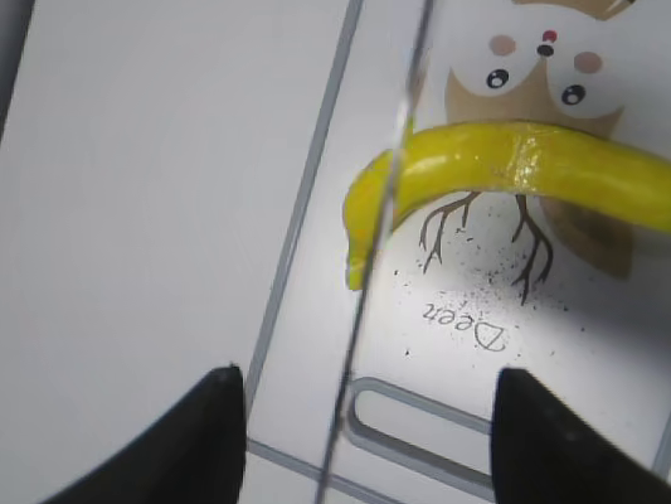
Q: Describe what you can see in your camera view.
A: A yellow banana-like object lies across a white surface printed with an upside-down cartoon deer and the word 'Deer', with two dark gripper fingers at the bottom and a blurry thin strip running up the view.
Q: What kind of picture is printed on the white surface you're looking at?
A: A cartoon deer face with antlers
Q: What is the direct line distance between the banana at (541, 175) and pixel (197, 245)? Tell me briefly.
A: The 3D distance between the banana at (541, 175) and pixel (197, 245) comes to 20.7 centimeters.
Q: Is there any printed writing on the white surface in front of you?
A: Yes, there is.
